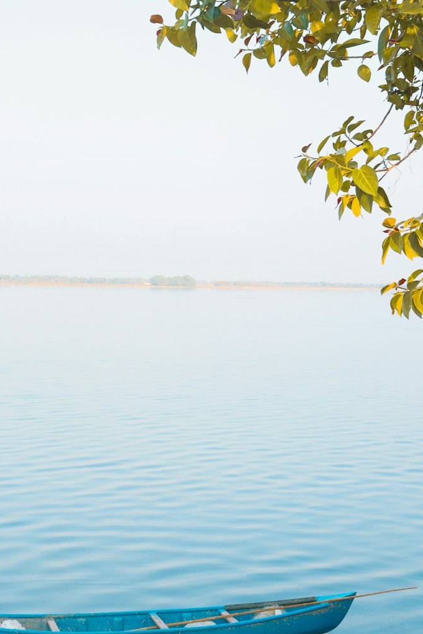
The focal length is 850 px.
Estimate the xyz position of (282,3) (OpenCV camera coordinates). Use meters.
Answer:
(0.58, -2.56, 6.99)

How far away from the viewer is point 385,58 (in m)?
7.04

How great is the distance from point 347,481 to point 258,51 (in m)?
20.4

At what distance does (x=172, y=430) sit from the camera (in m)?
33.9

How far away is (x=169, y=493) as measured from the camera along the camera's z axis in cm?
2444

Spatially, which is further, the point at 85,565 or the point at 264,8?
the point at 85,565

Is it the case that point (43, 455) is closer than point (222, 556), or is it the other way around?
point (222, 556)

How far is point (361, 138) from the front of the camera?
7181 millimetres

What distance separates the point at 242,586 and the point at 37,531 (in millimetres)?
5971

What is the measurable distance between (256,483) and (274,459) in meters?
3.24

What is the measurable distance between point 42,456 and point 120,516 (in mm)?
7807

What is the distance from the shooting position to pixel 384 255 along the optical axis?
7.61 m

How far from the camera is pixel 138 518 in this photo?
21.9m

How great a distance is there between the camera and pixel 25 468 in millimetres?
27187

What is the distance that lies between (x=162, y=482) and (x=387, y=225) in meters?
19.4

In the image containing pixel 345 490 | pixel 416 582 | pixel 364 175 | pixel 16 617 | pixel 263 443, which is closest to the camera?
pixel 364 175

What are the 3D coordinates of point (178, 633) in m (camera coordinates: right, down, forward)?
(-0.56, 5.31, 14.10)

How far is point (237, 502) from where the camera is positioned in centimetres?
2369

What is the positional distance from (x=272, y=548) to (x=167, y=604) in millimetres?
4147

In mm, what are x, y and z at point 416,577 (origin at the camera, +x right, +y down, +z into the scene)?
(4408, 5585, 18204)

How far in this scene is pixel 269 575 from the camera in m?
18.0

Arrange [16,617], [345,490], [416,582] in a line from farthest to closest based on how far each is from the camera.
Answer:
[345,490]
[416,582]
[16,617]

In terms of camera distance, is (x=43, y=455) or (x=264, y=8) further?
(x=43, y=455)
